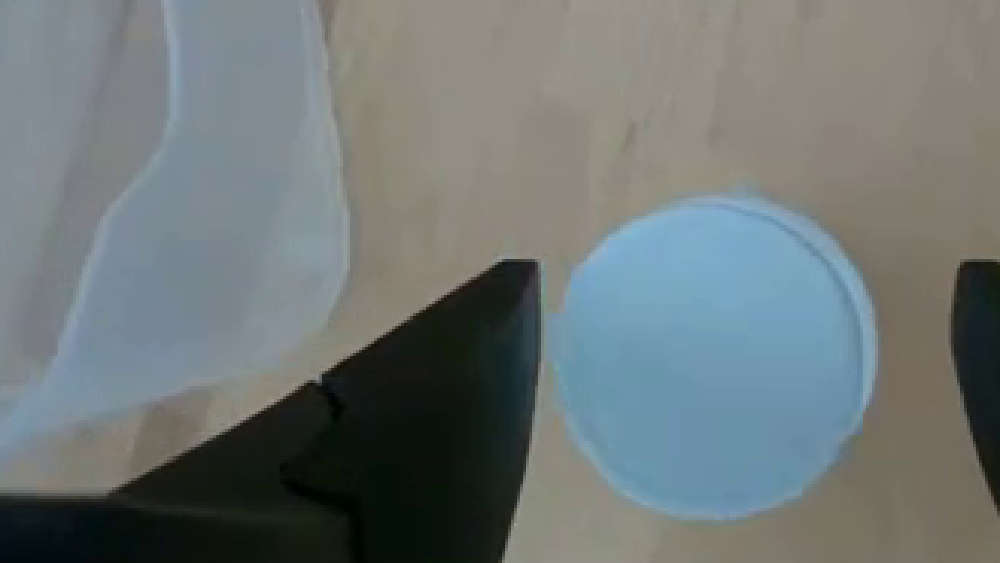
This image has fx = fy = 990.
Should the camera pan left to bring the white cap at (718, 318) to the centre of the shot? no
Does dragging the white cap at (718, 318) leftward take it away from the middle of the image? no
